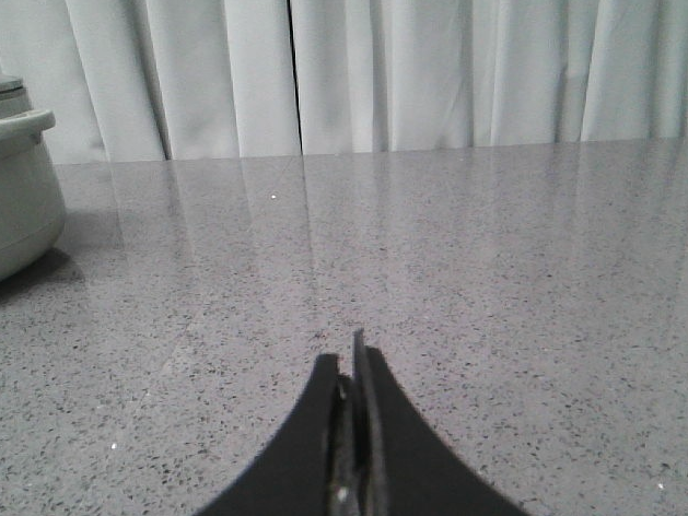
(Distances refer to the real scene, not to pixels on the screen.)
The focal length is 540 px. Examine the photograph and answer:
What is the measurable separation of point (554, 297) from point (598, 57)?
49.4 cm

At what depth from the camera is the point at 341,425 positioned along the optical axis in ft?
0.295

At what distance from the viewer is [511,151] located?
2.358 feet

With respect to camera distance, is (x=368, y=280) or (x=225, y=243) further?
(x=225, y=243)

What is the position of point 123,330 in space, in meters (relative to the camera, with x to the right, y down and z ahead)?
(-0.138, 0.045, 0.338)

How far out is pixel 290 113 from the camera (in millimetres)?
747

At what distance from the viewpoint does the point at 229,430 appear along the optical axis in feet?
0.821

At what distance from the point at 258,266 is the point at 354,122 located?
39.7 centimetres

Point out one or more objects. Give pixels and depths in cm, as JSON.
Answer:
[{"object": "pot", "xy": [22, 192], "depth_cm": 38.7}]

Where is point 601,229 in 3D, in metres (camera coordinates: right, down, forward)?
(0.213, -0.024, 0.450)

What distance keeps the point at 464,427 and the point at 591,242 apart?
247mm

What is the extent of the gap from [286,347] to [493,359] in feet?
0.378

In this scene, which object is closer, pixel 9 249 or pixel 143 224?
pixel 9 249

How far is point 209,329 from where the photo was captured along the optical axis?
33.4 cm

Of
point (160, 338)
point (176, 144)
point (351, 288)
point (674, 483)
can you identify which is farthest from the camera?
point (176, 144)

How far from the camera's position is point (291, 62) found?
0.719 meters

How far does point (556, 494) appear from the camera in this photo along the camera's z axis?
208mm

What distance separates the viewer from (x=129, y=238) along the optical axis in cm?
49.2
